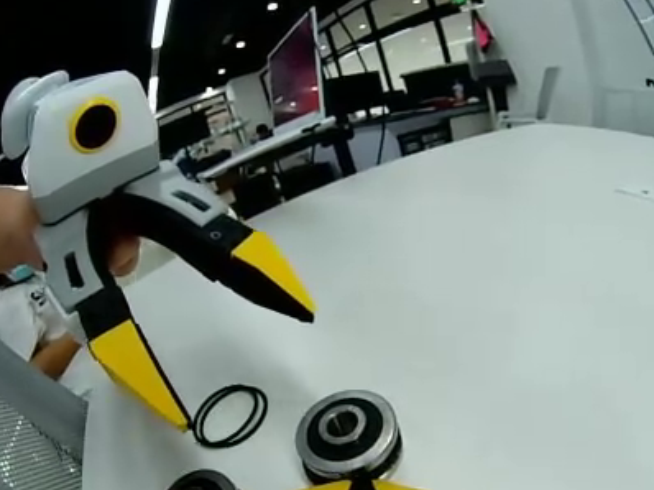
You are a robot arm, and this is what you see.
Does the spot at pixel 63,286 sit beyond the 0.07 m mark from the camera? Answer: yep
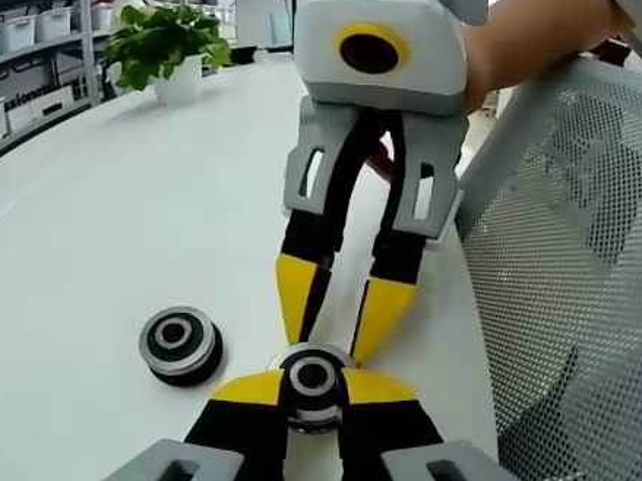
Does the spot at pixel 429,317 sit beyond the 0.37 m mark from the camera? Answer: nope
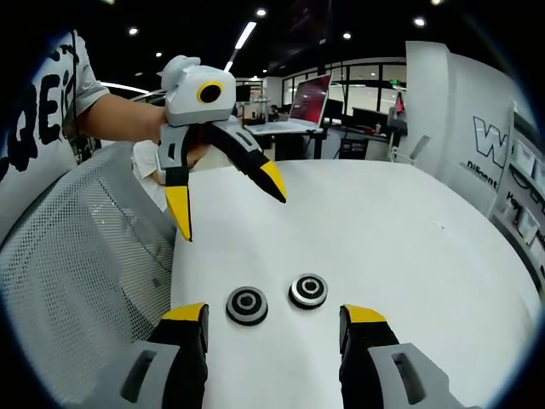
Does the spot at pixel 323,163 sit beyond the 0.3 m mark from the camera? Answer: yep
